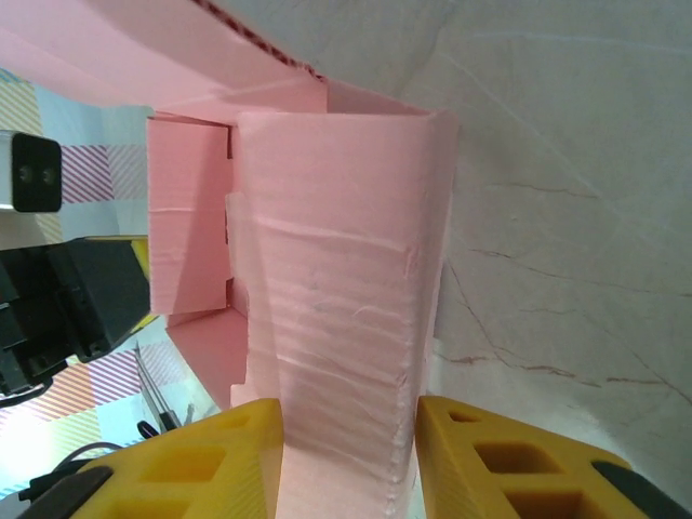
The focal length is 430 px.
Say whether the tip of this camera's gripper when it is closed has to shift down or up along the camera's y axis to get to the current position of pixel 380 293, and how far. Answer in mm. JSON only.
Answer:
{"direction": "up", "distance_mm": 29}

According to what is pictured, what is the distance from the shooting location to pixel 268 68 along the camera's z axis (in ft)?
0.29

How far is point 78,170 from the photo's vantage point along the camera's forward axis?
648 mm

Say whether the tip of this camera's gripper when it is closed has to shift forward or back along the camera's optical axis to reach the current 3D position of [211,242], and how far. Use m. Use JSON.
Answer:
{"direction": "forward", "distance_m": 0.127}

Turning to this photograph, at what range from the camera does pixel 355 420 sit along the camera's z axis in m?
0.09

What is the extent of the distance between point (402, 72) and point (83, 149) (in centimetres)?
68.3

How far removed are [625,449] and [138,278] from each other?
0.723 ft

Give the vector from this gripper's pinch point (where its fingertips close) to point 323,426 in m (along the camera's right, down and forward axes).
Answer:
(-0.005, 0.002, 0.001)

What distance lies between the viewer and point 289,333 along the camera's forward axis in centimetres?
9.3

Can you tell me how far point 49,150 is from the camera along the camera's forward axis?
0.789ft

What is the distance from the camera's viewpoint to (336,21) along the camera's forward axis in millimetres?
138

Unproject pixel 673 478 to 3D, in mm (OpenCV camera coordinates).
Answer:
(62, 41, 79)

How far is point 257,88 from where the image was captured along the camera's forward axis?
93 millimetres

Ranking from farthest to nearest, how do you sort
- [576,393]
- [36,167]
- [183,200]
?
[36,167] → [183,200] → [576,393]

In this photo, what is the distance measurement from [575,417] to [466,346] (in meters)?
0.03

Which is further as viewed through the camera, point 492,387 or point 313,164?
point 492,387

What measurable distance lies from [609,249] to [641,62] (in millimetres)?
33

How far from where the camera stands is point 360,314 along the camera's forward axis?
0.272ft

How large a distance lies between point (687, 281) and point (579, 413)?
0.119 feet

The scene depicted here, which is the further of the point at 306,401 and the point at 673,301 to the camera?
the point at 306,401

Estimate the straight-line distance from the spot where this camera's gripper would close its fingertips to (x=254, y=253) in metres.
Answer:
0.04

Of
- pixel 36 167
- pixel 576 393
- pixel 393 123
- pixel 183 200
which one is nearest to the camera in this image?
pixel 393 123

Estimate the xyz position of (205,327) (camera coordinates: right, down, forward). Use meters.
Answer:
(-0.072, 0.035, 0.225)

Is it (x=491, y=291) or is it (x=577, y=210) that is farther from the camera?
(x=491, y=291)

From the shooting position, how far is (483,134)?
0.10m

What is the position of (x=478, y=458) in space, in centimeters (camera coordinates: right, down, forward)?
(2.1, 3.0, 6.5)

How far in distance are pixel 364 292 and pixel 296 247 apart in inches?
0.67
